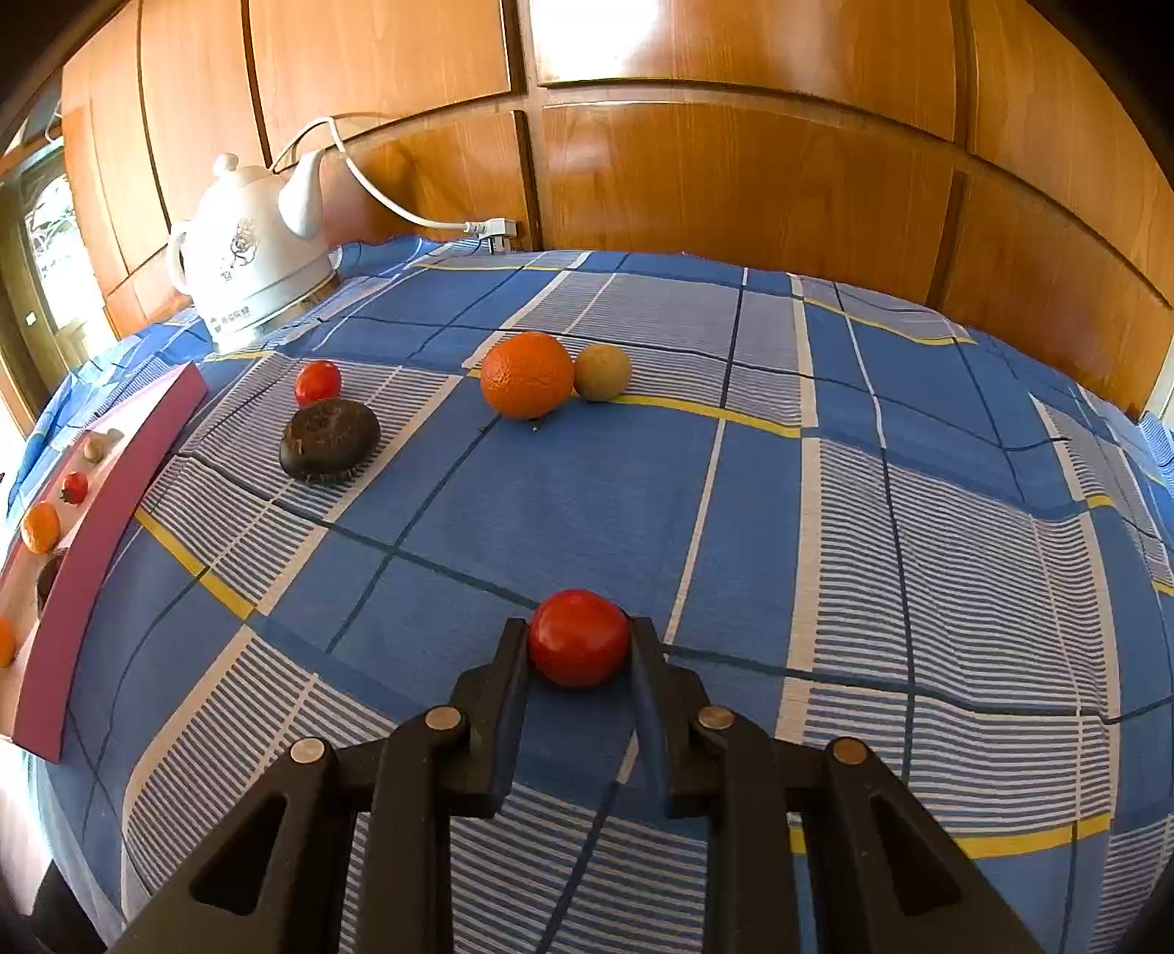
From the camera's view, does putting your hand on the left side of the white kettle and pushing move the white kettle toward the small red tomato at (580, 641)? -> Yes
Advising a photographer using on-camera flash on two matching objects: which risks being overexposed, the small red tomato at (580, 641) or the small orange at (527, 372)? -> The small red tomato
Which way in the image would the white kettle need to slide to cover the small orange at (527, 372), left or right? -> Right
